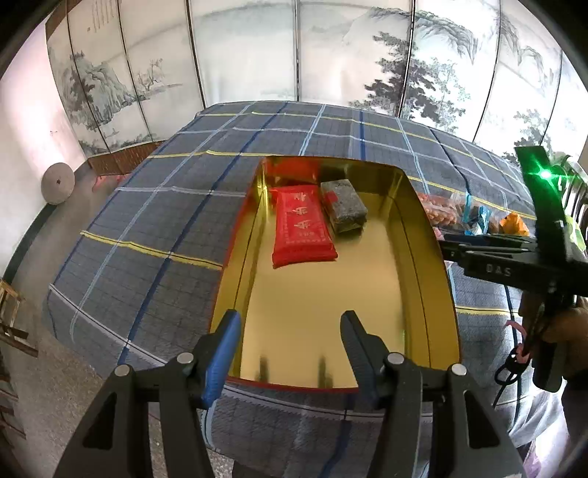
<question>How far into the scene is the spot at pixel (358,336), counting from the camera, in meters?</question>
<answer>Approx. 0.092 m</answer>
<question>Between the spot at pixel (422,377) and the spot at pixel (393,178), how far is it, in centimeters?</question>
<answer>Approx. 25.0 cm</answer>
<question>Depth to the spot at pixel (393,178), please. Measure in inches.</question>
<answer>Approx. 9.9 in</answer>
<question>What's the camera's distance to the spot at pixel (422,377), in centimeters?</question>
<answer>Approx. 6.1 cm</answer>
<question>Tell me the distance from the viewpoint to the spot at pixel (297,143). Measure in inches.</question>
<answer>Approx. 14.7 in</answer>
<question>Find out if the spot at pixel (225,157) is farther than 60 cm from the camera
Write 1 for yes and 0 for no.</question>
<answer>0</answer>
